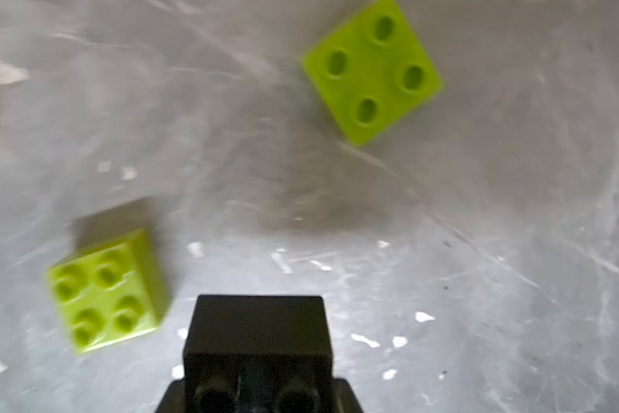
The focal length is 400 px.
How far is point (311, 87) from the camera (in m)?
0.142
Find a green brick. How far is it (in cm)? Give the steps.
Pixel: (371, 71)
Endpoints: (340, 25), (403, 116)
Span in pixels = sqrt((403 - 340)**2 + (116 - 25)**2) = 111 px
Real span ~ 3.1 cm
Depth = focal length * real span / span in pixels = 400 * 3.1 / 111 = 11.2 cm
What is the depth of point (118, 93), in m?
0.147
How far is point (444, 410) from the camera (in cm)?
15.6
